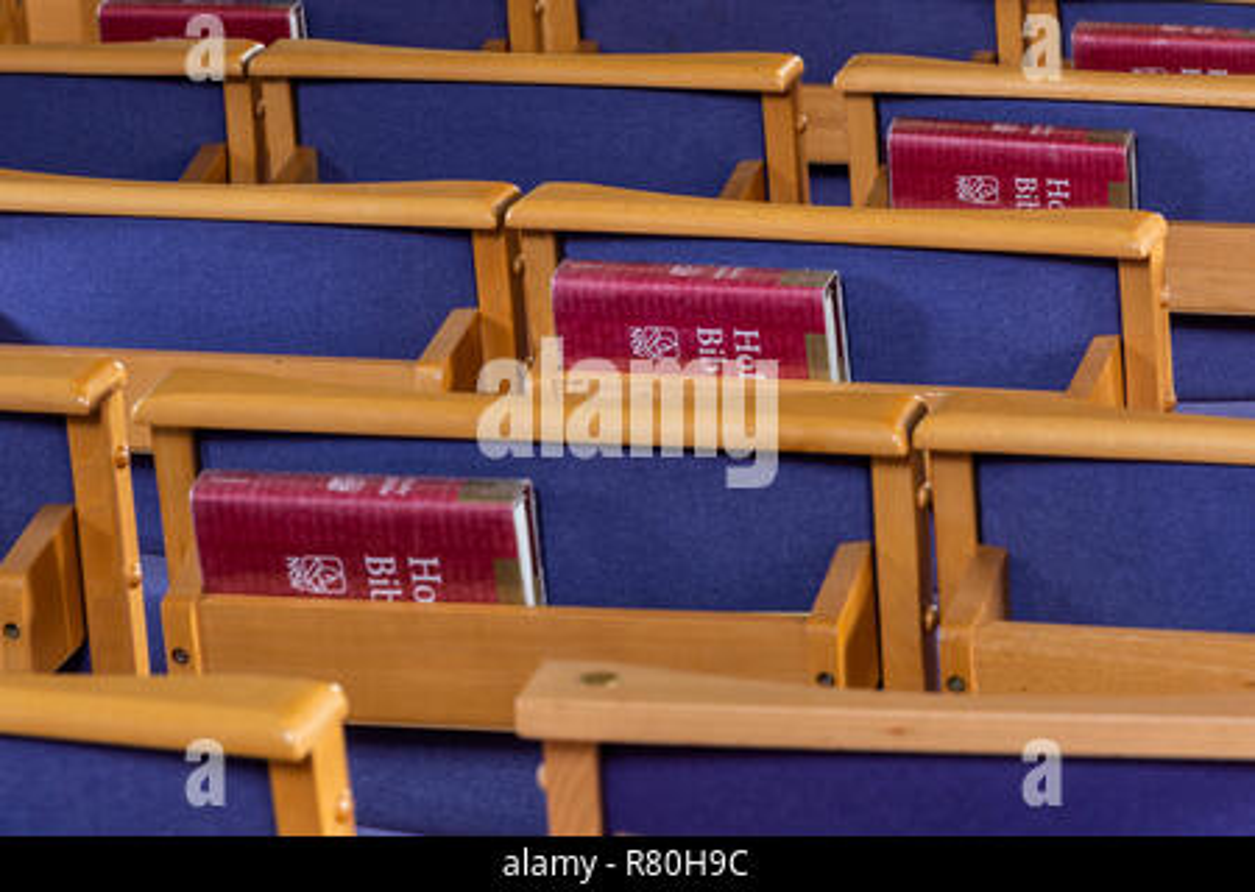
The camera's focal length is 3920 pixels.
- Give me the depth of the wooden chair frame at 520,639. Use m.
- 2.480m
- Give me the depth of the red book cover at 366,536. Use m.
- 2.456m
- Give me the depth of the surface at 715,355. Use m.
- 2.704m
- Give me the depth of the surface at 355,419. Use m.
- 2.484m
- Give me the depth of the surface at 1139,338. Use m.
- 2.800m
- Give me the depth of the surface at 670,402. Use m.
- 2.473m
